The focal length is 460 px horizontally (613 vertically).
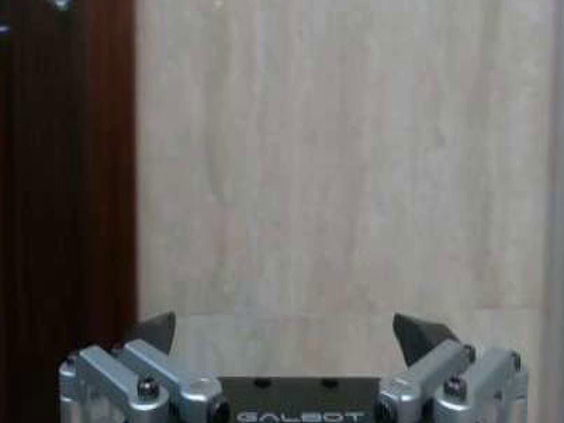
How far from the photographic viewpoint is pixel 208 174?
0.532 meters

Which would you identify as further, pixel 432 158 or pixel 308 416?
pixel 432 158

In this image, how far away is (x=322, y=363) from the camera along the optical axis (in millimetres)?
572

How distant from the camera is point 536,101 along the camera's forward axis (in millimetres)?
573

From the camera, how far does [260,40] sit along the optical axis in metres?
0.525

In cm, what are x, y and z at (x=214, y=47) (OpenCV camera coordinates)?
(-7.8, -14.3, 51.9)

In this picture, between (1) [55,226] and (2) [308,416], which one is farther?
(1) [55,226]

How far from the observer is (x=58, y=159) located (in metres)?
0.602

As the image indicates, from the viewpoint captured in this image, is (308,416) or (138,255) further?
(138,255)

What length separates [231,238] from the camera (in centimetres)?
54.3

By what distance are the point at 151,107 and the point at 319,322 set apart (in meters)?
0.278

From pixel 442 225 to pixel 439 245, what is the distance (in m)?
0.019

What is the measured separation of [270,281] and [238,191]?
90 mm

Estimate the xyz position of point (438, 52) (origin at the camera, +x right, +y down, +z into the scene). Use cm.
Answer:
(18.8, -14.4, 55.3)

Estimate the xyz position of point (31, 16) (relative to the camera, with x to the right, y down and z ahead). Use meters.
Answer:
(-0.331, -0.194, 0.580)

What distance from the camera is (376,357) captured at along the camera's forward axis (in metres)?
0.579

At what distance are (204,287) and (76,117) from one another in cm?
25.1

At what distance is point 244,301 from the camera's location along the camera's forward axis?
55.2cm

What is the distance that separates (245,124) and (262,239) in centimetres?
10.4

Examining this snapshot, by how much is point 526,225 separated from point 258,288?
1.118 ft

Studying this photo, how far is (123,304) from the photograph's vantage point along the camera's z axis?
1.669 ft
